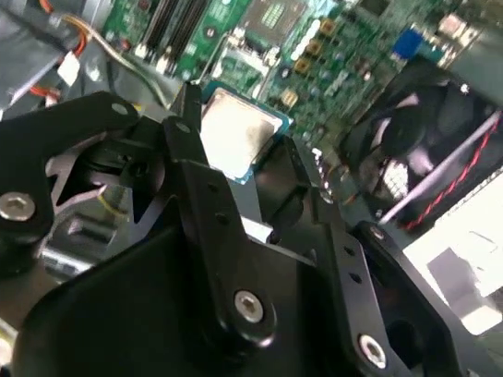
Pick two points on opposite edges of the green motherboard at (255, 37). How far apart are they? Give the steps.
True size ≈ 26.8 cm
Opposite edges: (108, 37), (430, 37)
Size in pixels = 430 - 108 = 322 px
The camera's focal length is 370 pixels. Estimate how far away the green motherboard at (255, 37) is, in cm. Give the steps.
Distance from the camera = focal length * true size / size in pixels = 370 * 26.8 / 322 = 30.8 cm
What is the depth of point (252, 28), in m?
0.30
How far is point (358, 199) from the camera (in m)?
0.29
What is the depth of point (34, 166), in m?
0.08
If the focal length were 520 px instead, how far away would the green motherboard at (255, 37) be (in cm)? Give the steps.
Distance from the camera = focal length * true size / size in pixels = 520 * 26.8 / 322 = 43.3 cm
